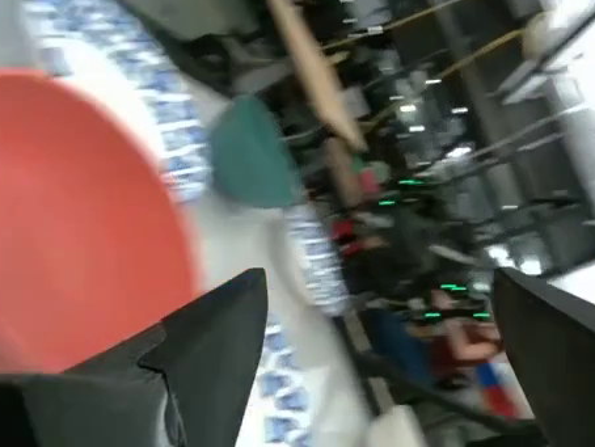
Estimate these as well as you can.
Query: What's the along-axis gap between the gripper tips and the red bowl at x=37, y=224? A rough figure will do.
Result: Approx. 12cm.
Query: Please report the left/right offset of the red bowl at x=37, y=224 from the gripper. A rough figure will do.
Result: 18cm to the left.
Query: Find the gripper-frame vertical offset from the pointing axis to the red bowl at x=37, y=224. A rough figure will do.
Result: 3cm down.
